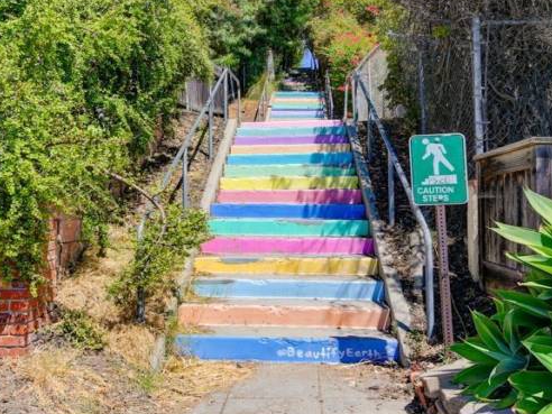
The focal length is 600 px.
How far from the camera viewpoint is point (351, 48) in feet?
50.2

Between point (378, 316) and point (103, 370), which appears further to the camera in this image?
point (378, 316)

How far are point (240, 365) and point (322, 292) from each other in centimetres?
124

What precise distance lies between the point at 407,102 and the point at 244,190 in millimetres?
2821

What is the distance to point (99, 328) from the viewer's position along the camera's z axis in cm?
486

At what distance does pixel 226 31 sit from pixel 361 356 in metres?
11.9

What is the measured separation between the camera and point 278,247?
6866 millimetres

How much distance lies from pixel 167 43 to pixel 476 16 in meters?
3.44

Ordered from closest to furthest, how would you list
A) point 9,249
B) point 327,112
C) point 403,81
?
point 9,249 < point 403,81 < point 327,112

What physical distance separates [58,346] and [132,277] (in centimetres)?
78

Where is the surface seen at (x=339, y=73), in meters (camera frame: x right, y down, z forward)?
(1.62, -3.44, 15.44)

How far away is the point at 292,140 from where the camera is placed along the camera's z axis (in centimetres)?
940

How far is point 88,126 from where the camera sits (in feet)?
17.3

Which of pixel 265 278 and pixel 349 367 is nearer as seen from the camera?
pixel 349 367

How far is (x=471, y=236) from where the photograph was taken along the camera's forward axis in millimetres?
5662

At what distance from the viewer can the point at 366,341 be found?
17.1ft

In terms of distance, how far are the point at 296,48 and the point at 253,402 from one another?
613 inches

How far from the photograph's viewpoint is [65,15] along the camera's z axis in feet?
16.8

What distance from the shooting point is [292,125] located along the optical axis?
10.2 m

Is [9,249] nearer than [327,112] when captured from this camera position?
Yes

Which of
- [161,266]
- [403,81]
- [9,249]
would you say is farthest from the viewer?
[403,81]

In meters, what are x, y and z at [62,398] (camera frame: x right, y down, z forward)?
(-1.41, 1.26, 3.96)

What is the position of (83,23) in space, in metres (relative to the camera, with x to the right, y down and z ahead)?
(-1.78, -1.70, 5.44)
